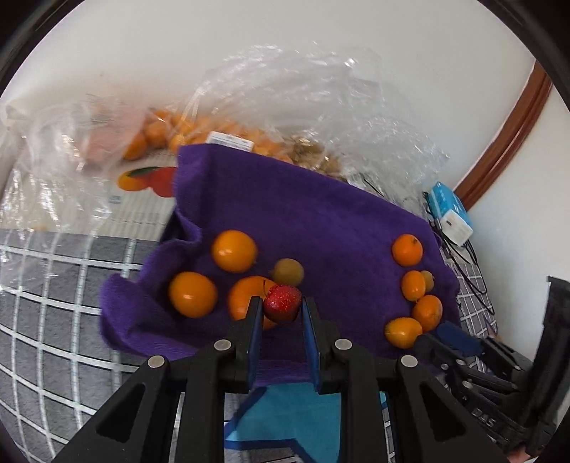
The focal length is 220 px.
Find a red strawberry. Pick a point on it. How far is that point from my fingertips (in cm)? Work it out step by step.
Where the fingertips would meet: at (281, 304), depth ≈ 13.1 cm
Red strawberry: at (283, 303), depth ≈ 11.0 cm
Ahead = object depth - fingertip depth = 11.0 - 13.1 = -2.1 cm
Right of the fingertips ≈ 0.1 cm
Down from the fingertips ≈ -0.6 cm
Distance = sqrt(ahead^2 + right^2 + down^2) = sqrt((-2.1)^2 + 0.1^2 + (-0.6)^2) = 2.2 cm
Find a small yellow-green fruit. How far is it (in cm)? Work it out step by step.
Pixel: (288, 272)
Opposite edges: (272, 269), (304, 275)
Apparent span = sqrt((304 - 272)^2 + (275 - 269)^2) = 33 px
Physical span ≈ 2.6 cm
Distance from the camera = focal length * physical span / apparent span = 220 * 2.6 / 33 = 17.3 cm
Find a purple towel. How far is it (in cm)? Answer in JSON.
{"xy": [321, 221], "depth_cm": 24.6}
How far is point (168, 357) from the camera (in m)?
0.10
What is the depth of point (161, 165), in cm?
22.5
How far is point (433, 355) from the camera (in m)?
0.13
